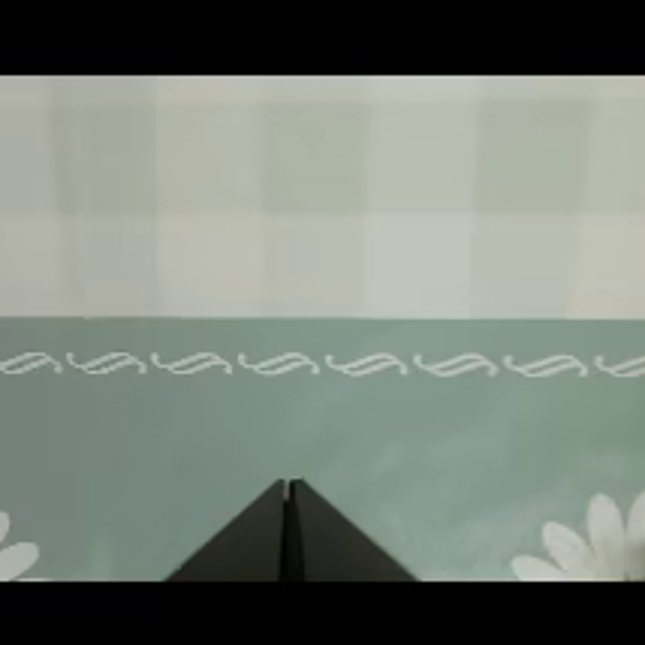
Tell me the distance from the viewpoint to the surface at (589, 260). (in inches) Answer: Depth: 10.9 inches.
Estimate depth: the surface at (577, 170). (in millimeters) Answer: Looks like 269 millimeters.
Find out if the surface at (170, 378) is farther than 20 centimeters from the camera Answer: Yes.
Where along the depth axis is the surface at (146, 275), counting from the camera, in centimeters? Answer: The camera is 27.8 centimeters from the surface at (146, 275).
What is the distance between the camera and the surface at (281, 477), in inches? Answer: Somewhere near 11.8 inches.
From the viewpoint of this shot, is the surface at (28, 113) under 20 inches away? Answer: Yes.
